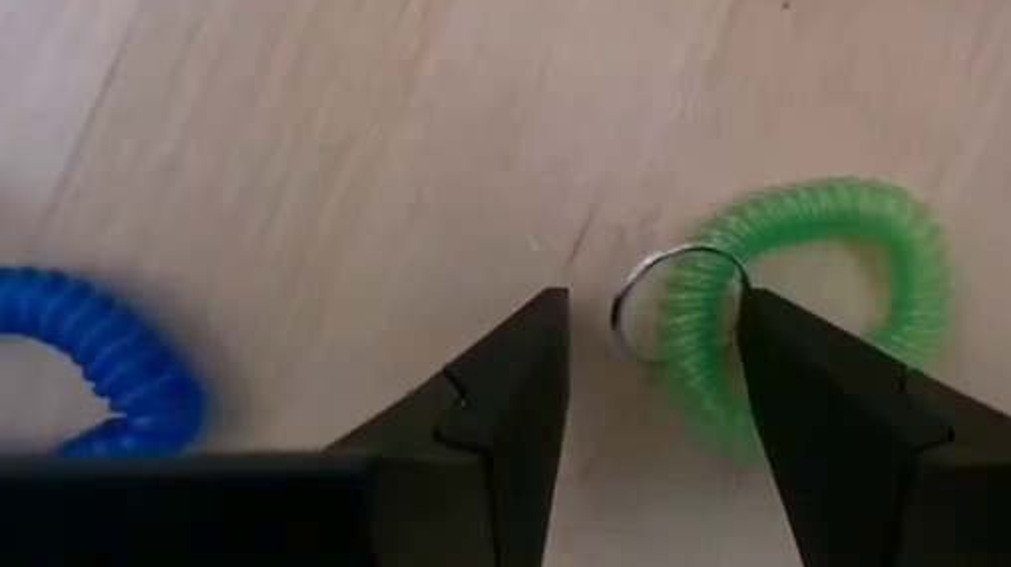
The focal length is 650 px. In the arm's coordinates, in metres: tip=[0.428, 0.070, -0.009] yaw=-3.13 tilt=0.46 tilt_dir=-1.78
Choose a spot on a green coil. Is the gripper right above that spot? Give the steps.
Green coil: at (828, 209)
Where the gripper would land: (665, 318)
Error right in the image ≈ 0.027 m
Error up in the image ≈ 0.018 m
Image right, in the arm's axes = (cos(yaw), sin(yaw)) = (cos(-3.13), sin(-3.13)) = (-1.000, -0.012)
Image up, in the arm's axes = (-sin(yaw), cos(yaw)) = (0.012, -1.000)
Move = error right × image right + error up × image up = 0.027 × (-1.000, -0.012) + 0.018 × (0.012, -1.000) = (-0.027, -0.018) m
Goal = tip + move = (0.428, 0.070) + (-0.027, -0.018) = (0.401, 0.052) m
Distance to move = √((-0.027)² + (-0.018)²) = 0.032 m
Lined up (within 0.02 m)? 0.032 ≥ 0.02, so no
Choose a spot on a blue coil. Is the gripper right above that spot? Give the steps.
Blue coil: at (36, 303)
Where the gripper would land: (665, 318)
Error right in the image ≈ -0.095 m
Error up in the image ≈ 0.003 m
Image right, in the arm's axes = (cos(yaw), sin(yaw)) = (cos(-3.13), sin(-3.13)) = (-1.000, -0.012)
Image up, in the arm's axes = (-sin(yaw), cos(yaw)) = (0.012, -1.000)
Move = error right × image right + error up × image up = -0.095 × (-1.000, -0.012) + 0.003 × (0.012, -1.000) = (0.095, -0.002) m
Goal = tip + move = (0.428, 0.070) + (0.095, -0.002) = (0.523, 0.068) m
Distance to move = √(0.095² + (-0.002)²) = 0.095 m
Lined up (within 0.02 m)? 0.095 ≥ 0.02, so no
